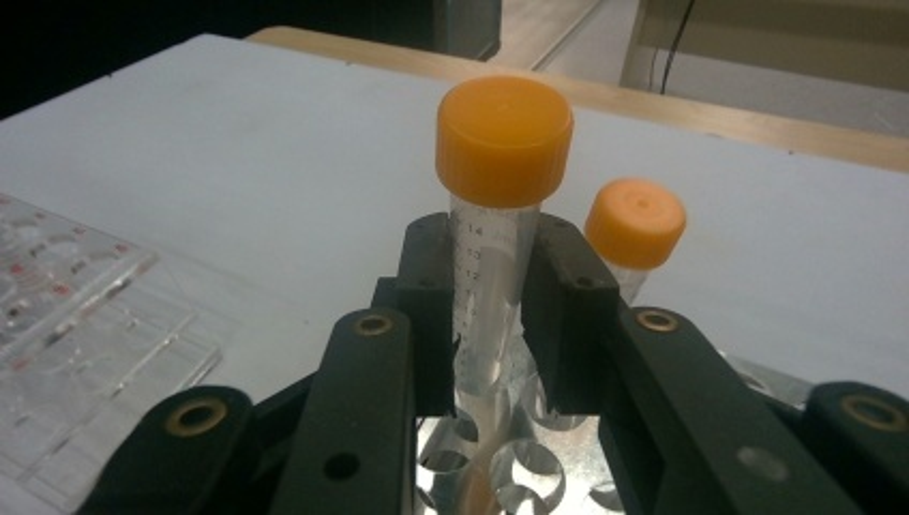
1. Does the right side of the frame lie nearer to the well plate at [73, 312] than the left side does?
No.
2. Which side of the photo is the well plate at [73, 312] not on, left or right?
Right.
